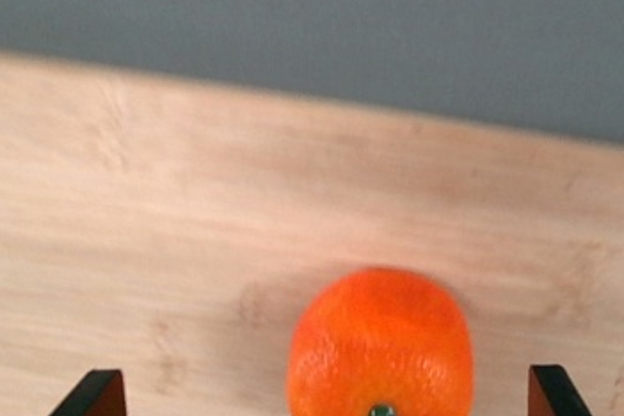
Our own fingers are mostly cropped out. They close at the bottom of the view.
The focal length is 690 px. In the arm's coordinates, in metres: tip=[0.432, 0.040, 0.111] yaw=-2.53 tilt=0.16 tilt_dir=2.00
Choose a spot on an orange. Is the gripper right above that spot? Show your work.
Orange: pixel (381, 365)
Spot straight below the gripper: (354, 247)
Error right in the image ≈ 0.011 m
Error up in the image ≈ -0.021 m
Image right, in the arm's axes = (cos(yaw), sin(yaw)) = (cos(-2.53), sin(-2.53)) = (-0.819, -0.574)
Image up, in the arm's axes = (-sin(yaw), cos(yaw)) = (0.574, -0.819)
Move = error right × image right + error up × image up = 0.011 × (-0.819, -0.574) + (-0.021) × (0.574, -0.819) = (-0.021, 0.011) m
New position = tip + move = (0.432, 0.040) + (-0.021, 0.011) = (0.411, 0.051) m
Distance to move = √((-0.021)² + 0.011²) = 0.024 m
Lined up (within 0.02 m)? 0.024 ≥ 0.02, so no
